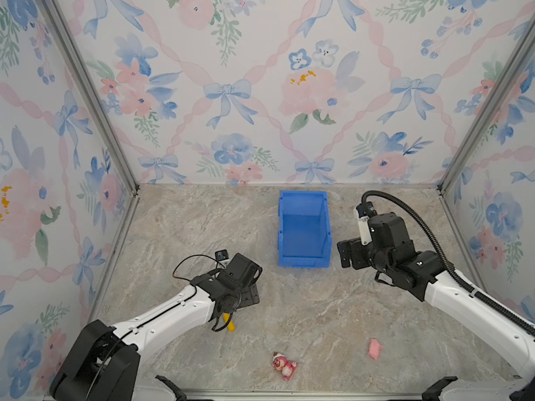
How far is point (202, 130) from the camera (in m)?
1.077
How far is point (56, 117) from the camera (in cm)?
82.9
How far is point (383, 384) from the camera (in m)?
0.806
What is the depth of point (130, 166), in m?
1.189
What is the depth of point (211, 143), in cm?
112.0
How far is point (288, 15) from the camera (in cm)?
82.5
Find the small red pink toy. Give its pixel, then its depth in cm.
(287, 368), 79.5 cm
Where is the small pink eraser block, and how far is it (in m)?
(375, 348), 0.837 m
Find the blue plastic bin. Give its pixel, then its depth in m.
(298, 211), 1.112 m
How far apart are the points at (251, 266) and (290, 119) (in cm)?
56.1
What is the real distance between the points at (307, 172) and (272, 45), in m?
0.469
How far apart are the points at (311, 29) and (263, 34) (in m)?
0.127
